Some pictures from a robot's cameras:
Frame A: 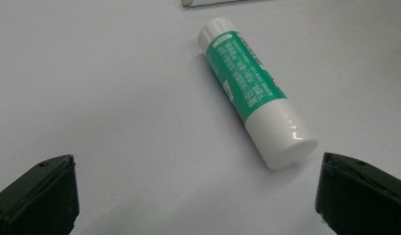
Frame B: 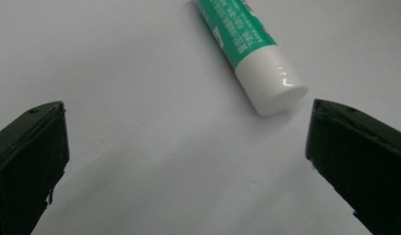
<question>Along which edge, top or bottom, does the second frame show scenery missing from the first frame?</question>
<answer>bottom</answer>
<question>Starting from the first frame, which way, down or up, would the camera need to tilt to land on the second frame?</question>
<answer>down</answer>
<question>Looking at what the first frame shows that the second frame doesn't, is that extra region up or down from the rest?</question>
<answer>up</answer>
